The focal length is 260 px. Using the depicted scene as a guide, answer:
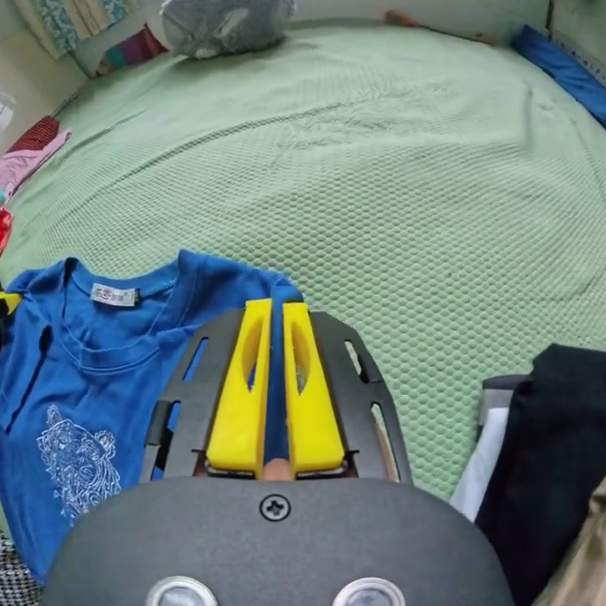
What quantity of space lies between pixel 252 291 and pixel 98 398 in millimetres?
183

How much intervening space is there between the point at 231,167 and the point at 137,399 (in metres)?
0.263

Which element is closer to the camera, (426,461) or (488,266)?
(426,461)

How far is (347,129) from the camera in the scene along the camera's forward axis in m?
0.287

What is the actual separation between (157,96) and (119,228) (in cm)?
48.2

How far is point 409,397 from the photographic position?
0.159m

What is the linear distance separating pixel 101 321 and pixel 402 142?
374mm

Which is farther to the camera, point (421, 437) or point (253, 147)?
point (253, 147)

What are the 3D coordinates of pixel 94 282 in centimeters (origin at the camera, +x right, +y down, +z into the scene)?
(-22.3, -2.4, 21.9)

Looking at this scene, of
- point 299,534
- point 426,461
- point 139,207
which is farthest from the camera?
point 139,207

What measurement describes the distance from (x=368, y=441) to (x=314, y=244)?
0.561 ft

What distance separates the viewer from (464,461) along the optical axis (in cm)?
13.4

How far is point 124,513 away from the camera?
3.5 cm

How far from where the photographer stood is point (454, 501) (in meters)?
0.115

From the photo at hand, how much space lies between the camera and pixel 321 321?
4.04 inches

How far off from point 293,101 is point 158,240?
1.016 feet

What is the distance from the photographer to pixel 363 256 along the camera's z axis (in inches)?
7.97

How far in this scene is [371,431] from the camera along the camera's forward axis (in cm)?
6.5

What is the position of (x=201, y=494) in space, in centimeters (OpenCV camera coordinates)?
(-2.1, 4.1, 4.2)

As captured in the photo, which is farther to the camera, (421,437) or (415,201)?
(415,201)

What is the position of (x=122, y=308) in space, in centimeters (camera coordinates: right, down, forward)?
(-17.3, 0.4, 20.9)

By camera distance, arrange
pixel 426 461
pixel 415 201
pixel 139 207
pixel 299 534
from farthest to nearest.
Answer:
pixel 139 207 > pixel 415 201 > pixel 426 461 > pixel 299 534

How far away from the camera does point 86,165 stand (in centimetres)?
36.1
